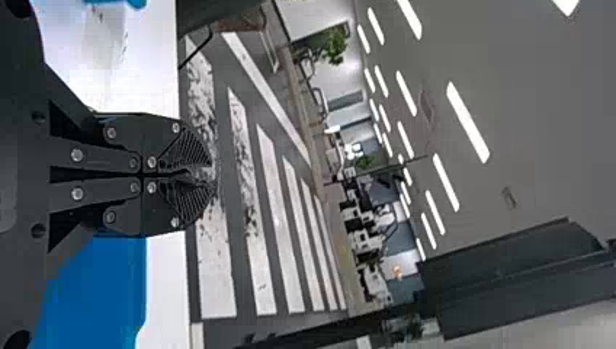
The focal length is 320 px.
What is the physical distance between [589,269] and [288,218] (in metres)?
3.11

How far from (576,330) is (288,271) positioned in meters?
2.38

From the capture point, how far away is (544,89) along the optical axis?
8.789 feet

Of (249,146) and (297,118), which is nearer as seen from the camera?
(249,146)

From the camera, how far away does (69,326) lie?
0.886 feet

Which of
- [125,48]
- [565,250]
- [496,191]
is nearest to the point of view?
[125,48]

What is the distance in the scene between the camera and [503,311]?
1312mm

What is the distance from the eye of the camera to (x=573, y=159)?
258.2 centimetres

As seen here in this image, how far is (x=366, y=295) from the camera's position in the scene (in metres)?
8.51

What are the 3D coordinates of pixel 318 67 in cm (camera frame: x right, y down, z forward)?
(16.8, -299.0, 894.0)

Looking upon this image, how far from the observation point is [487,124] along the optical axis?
393.7 cm

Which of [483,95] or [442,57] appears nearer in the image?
[483,95]

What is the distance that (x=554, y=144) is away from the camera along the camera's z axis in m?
2.77

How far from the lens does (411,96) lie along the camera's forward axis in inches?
258.59

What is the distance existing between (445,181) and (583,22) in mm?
4511

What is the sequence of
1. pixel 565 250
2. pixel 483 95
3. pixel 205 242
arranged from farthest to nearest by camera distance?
pixel 483 95
pixel 205 242
pixel 565 250

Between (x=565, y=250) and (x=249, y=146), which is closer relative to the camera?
(x=565, y=250)

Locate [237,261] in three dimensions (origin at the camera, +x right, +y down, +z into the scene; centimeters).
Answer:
(-55.6, 64.8, 232.2)

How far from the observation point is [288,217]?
158.01 inches

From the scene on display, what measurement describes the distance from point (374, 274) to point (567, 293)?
8098 mm

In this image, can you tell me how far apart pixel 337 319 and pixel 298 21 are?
25.047 ft

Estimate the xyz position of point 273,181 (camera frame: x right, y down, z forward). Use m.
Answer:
(-0.479, 0.098, 3.873)

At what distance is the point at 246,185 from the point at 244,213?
1.035 feet
